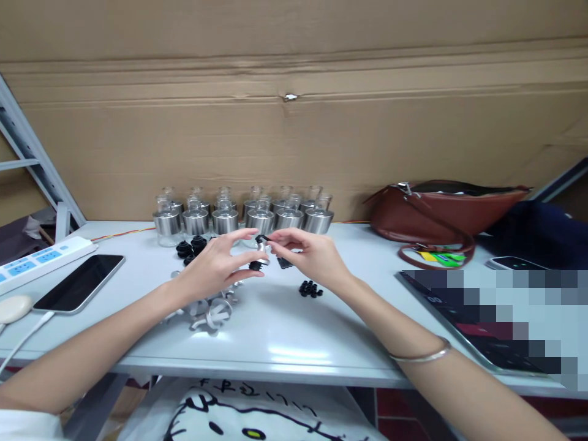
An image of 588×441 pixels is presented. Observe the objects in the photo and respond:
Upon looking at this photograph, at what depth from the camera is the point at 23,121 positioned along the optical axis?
0.213 meters

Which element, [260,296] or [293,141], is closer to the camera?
[260,296]

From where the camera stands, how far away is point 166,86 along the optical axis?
292 mm

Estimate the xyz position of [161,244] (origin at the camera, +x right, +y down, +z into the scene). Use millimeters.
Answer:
(-293, 76, 369)

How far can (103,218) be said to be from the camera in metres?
0.412

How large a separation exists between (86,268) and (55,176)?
0.396m

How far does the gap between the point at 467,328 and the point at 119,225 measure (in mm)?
721

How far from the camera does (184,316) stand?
0.763 ft

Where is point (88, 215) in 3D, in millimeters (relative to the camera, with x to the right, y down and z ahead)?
(-575, -20, 390)

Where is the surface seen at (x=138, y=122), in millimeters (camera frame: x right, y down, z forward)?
(-298, -263, 302)

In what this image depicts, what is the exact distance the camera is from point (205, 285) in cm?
21.1

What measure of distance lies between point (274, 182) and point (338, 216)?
22.7cm

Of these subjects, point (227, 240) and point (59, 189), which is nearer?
point (227, 240)

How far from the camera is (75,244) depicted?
27.2 cm

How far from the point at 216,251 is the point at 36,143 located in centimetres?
51.0

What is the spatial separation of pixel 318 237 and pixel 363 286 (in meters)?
0.091

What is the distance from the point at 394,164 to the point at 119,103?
1.922 feet

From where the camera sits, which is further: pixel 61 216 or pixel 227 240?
pixel 61 216

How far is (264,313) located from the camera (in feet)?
0.947

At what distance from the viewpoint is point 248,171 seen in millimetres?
458

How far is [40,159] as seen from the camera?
25.4cm
